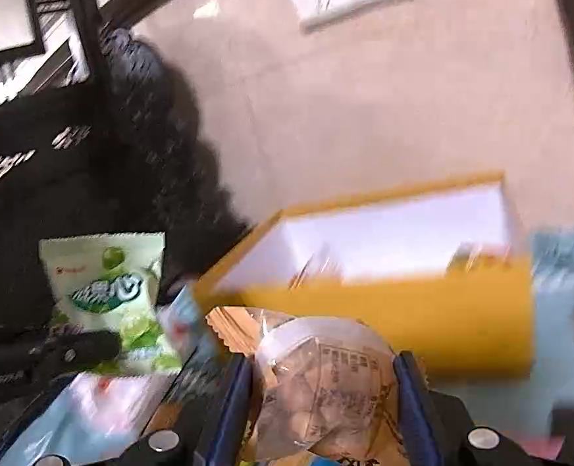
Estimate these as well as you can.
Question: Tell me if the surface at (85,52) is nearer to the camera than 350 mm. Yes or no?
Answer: no

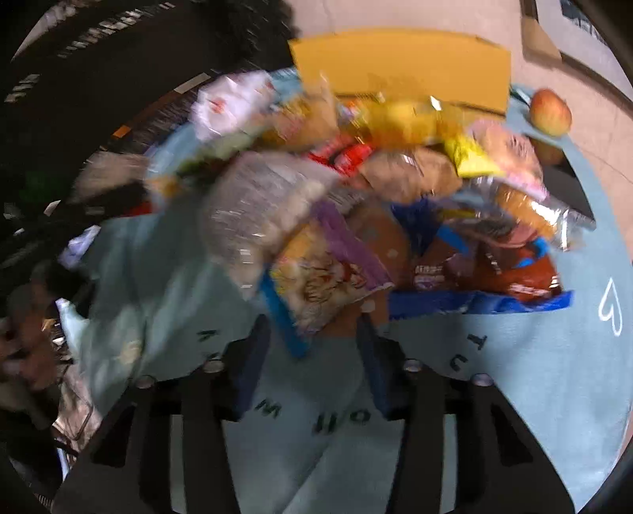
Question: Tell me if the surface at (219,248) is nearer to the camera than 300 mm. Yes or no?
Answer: yes

